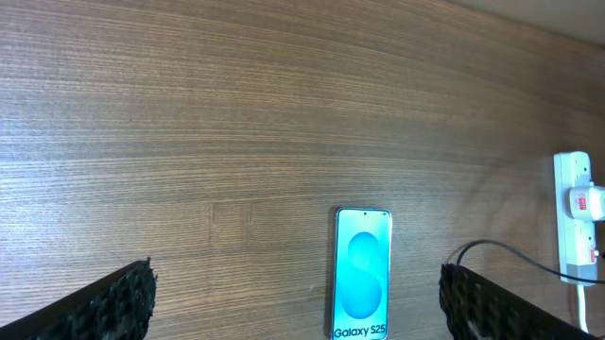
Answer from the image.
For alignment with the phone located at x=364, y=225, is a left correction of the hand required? No
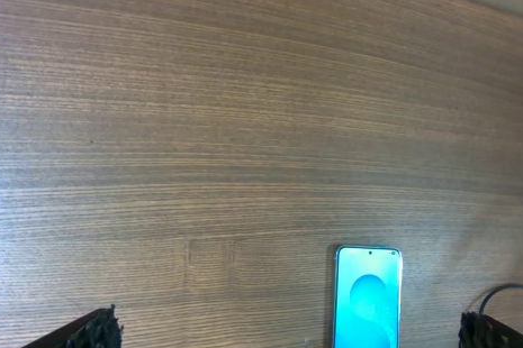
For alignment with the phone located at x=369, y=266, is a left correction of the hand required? No
